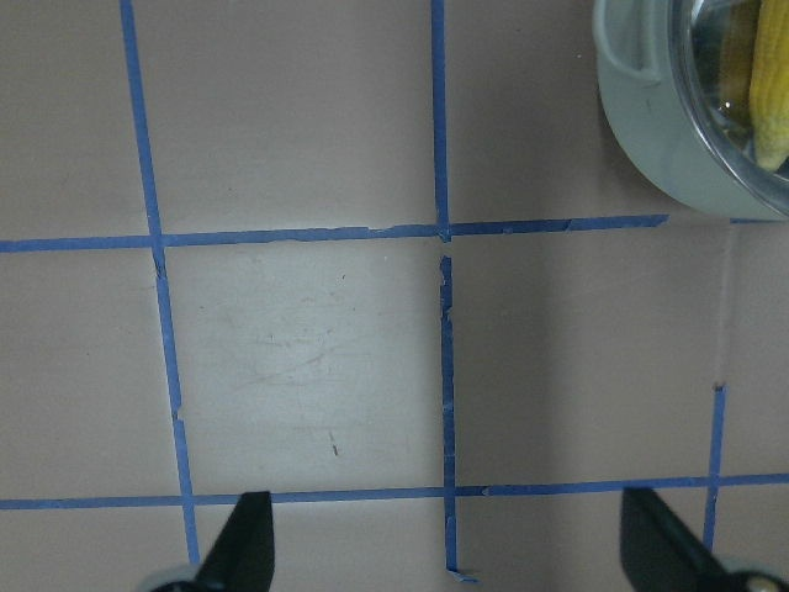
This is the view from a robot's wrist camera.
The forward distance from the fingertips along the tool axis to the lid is 0.261 m.
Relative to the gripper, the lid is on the right.
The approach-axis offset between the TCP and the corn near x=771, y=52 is 0.235 m.
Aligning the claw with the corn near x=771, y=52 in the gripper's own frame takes 0.229 m right and 0.193 m up.
